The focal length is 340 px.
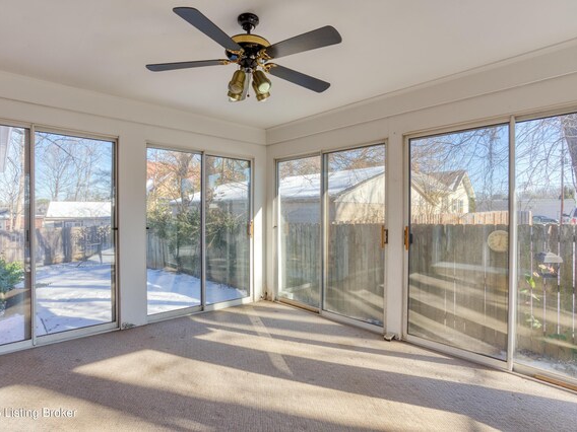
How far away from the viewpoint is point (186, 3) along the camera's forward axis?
1896mm

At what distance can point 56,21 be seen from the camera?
2.12m

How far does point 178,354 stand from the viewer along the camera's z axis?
10.0 ft

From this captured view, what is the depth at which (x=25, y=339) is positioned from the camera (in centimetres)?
313

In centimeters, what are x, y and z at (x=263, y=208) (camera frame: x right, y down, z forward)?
(-36, -11, 490)

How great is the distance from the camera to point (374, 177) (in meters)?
3.71

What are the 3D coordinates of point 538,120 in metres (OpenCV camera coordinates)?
(1.94, -0.74, 2.62)

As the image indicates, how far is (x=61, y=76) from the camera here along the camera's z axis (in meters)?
2.98

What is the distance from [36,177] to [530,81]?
4295 mm

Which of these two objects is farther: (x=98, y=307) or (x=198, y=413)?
(x=98, y=307)

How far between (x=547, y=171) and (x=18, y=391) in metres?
4.20

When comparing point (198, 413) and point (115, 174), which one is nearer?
point (198, 413)

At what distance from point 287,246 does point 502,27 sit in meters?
3.36

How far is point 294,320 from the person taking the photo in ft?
13.1

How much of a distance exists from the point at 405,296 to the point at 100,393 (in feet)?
8.97

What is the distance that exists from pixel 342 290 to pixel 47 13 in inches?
141

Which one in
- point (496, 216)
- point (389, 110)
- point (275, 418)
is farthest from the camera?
point (389, 110)

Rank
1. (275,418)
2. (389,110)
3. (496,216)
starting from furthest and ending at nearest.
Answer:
(389,110)
(496,216)
(275,418)

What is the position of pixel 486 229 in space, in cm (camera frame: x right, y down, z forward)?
(169, 12, 290)

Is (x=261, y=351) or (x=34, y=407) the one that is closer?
(x=34, y=407)

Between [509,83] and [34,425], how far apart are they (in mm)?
4062

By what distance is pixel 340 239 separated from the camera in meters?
4.06

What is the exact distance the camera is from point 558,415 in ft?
7.11
